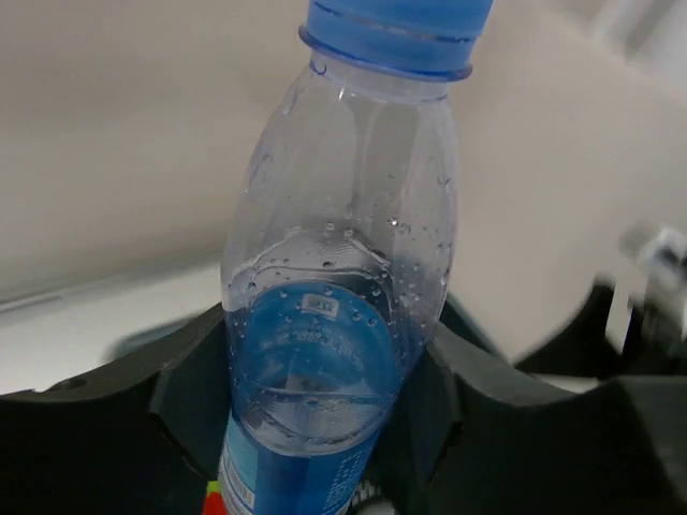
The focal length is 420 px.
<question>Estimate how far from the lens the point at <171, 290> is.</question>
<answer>Looks like 70.4 centimeters.</answer>
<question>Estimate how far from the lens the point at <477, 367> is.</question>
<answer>Looks like 8.6 centimeters.</answer>
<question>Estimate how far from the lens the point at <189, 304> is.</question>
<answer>Looks like 69.8 centimeters.</answer>
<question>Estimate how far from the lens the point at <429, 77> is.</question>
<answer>Looks like 7.8 centimeters.</answer>
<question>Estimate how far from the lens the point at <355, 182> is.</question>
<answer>Looks like 8.7 centimeters.</answer>
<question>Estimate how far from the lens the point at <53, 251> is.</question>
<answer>Looks like 60.8 centimeters.</answer>
